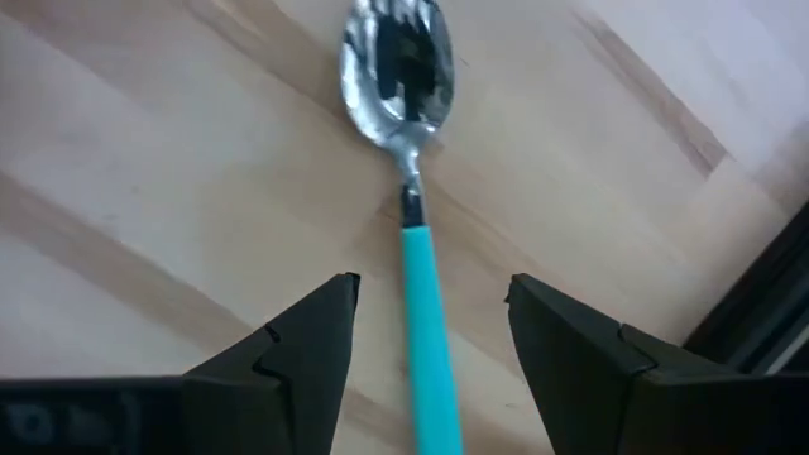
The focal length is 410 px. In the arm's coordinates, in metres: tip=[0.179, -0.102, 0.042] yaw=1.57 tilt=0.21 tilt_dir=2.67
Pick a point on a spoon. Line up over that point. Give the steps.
Spoon: pixel (411, 190)
Going straight down, the gripper lands at: (420, 256)
Offset right in the image ~ -0.003 m
Offset up in the image ~ 0.024 m
Image right, in the arm's axes = (cos(yaw), sin(yaw)) = (cos(1.57), sin(1.57)) = (0.001, 1.000)
Image up, in the arm's axes = (-sin(yaw), cos(yaw)) = (-1.000, 0.001)
Move = offset right * image right + offset up * image up = -0.003 * (0.001, 1.000) + 0.024 * (-1.000, 0.001) = (-0.024, -0.003) m
Target = tip + move = (0.179, -0.102) + (-0.024, -0.003) = (0.155, -0.105) m
Length of the move = sqrt((-0.024)**2 + (-0.003)**2) = 0.024 m
Already lined up (within 0.02 m)? 0.024 >= 0.02, so no
